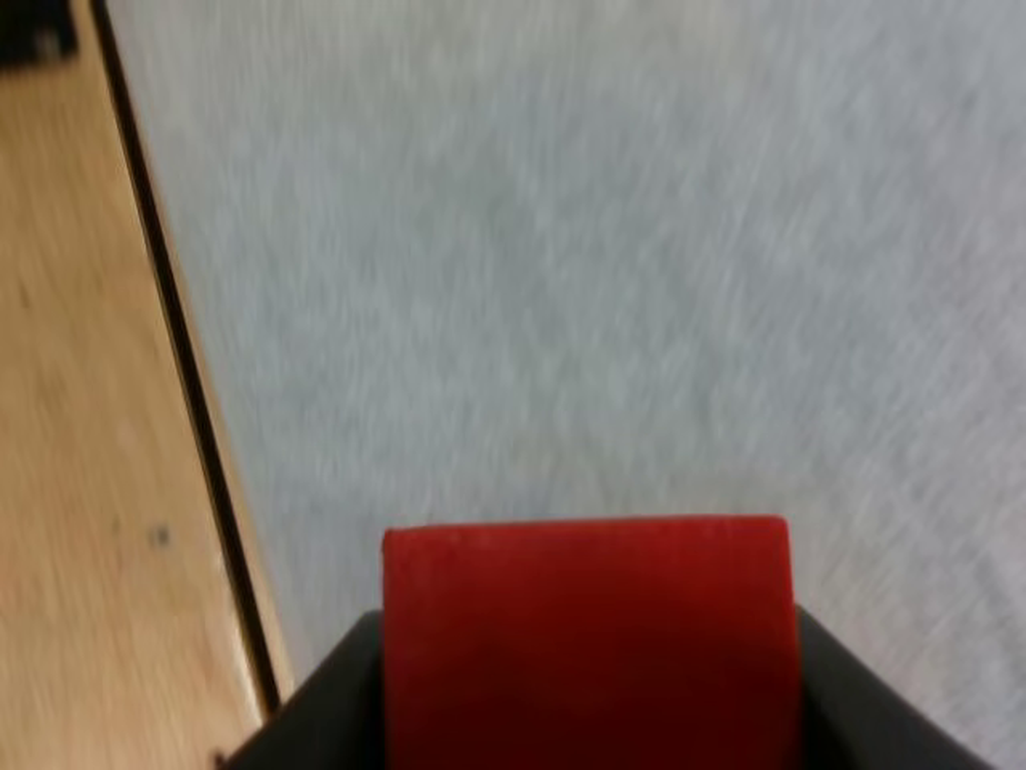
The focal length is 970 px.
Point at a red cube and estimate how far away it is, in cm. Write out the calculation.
Position in the image: (585, 624)
Opposite edges: (382, 642), (797, 642)
Span in pixels = 797 - 382 = 415 px
Actual span ~ 3.8 cm
Distance from the camera = focal length * actual span / span in pixels = 970 * 3.8 / 415 = 8.9 cm
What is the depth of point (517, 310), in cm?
33.1
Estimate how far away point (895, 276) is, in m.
0.34
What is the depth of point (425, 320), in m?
0.33
